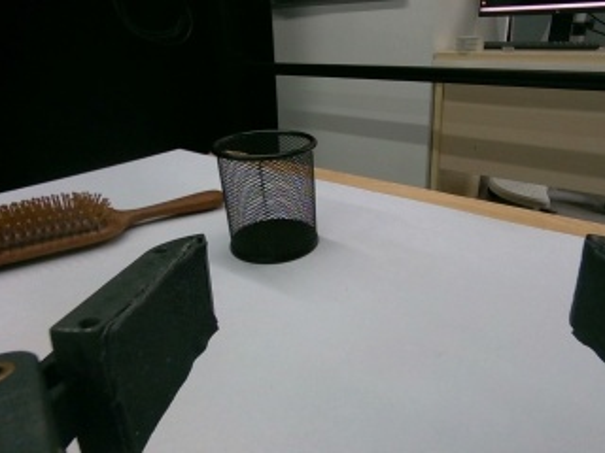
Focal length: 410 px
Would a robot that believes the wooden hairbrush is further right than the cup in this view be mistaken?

yes

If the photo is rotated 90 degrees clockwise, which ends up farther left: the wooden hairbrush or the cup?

the wooden hairbrush

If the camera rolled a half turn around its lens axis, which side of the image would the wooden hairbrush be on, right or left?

right

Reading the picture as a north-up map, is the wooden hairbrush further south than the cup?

yes

